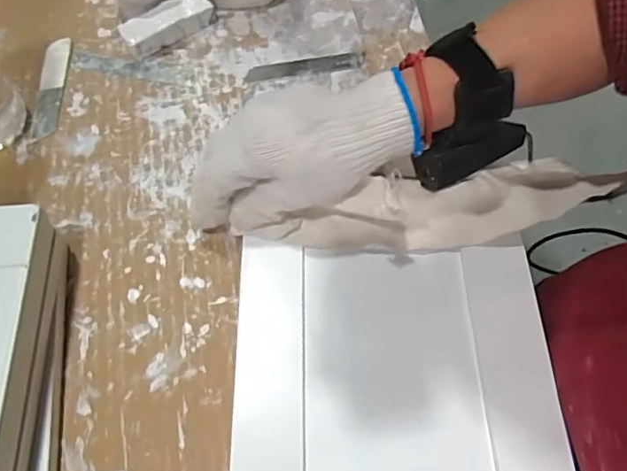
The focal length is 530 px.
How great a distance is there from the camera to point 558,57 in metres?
0.29

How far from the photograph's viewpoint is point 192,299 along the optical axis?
335 mm

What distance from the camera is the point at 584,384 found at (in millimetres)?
267

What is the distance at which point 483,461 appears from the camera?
281mm

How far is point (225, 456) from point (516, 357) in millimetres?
178

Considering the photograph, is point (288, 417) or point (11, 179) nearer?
point (288, 417)

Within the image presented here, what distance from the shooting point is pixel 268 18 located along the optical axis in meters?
0.46

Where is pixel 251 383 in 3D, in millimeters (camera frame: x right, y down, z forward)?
(-36, 85, 307)

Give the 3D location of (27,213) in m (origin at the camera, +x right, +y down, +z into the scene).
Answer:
(-0.162, -0.012, 0.305)

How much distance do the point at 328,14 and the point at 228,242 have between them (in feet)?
0.77

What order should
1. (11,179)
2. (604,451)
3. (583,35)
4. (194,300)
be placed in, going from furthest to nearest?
(11,179)
(194,300)
(583,35)
(604,451)

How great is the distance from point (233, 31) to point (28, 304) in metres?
0.28

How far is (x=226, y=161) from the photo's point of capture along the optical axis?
0.993 feet

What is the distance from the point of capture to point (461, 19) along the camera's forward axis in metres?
1.68

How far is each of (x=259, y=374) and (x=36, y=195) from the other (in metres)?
0.20

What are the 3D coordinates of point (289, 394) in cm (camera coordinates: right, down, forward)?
(-1.4, 9.1, 30.3)

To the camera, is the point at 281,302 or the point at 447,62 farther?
the point at 281,302

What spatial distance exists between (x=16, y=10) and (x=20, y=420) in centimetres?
36.2

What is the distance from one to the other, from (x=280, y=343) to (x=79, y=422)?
0.12 m

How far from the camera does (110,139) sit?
1.295 ft

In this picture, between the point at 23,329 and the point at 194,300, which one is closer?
the point at 23,329

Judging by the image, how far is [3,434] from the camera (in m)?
0.27

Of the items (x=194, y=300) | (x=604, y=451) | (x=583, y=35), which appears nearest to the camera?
(x=604, y=451)
